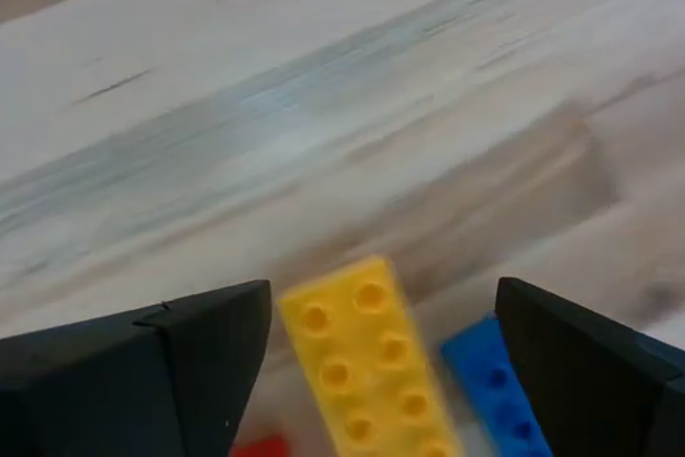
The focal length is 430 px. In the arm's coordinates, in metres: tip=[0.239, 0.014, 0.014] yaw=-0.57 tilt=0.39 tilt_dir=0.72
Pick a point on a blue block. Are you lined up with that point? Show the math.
Blue block: at (487, 386)
Spot straight below the gripper: (377, 293)
Error right in the picture ~ 0.039 m
Error up in the picture ~ -0.032 m
Picture right, in the arm's axes = (cos(yaw), sin(yaw)) = (cos(-0.57), sin(-0.57)) = (0.842, -0.540)
Picture up, in the arm's axes = (-sin(yaw), cos(yaw)) = (0.540, 0.842)
Move = error right * picture right + error up * picture up = 0.039 * (0.842, -0.540) + (-0.032) * (0.540, 0.842) = (0.016, -0.048) m
Goal = tip + move = (0.239, 0.014) + (0.016, -0.048) = (0.255, -0.034) m
Length of the move = sqrt(0.016**2 + (-0.048)**2) = 0.051 m
Lined up (within 0.02 m)? 0.051 >= 0.02, so no
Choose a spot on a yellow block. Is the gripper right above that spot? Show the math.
Yellow block: at (365, 365)
Spot straight below the gripper: (377, 293)
Error right in the picture ~ -0.004 m
Error up in the picture ~ -0.020 m
Picture right, in the arm's axes = (cos(yaw), sin(yaw)) = (cos(-0.57), sin(-0.57)) = (0.842, -0.540)
Picture up, in the arm's axes = (-sin(yaw), cos(yaw)) = (0.540, 0.842)
Move = error right * picture right + error up * picture up = -0.004 * (0.842, -0.540) + (-0.020) * (0.540, 0.842) = (-0.014, -0.015) m
Goal = tip + move = (0.239, 0.014) + (-0.014, -0.015) = (0.225, -0.001) m
Length of the move = sqrt((-0.014)**2 + (-0.015)**2) = 0.021 m
Lined up (within 0.02 m)? 0.021 >= 0.02, so no
